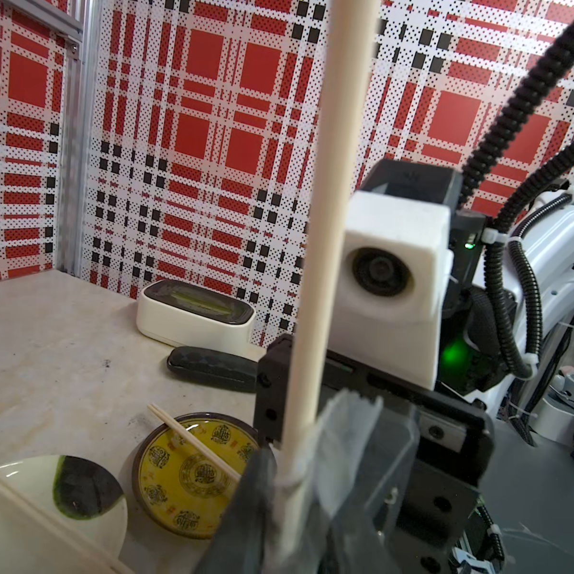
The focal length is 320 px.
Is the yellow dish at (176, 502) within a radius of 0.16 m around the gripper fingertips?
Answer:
no
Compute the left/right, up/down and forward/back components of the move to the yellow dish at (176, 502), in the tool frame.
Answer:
left by 0.112 m, then down by 0.228 m, then forward by 0.126 m
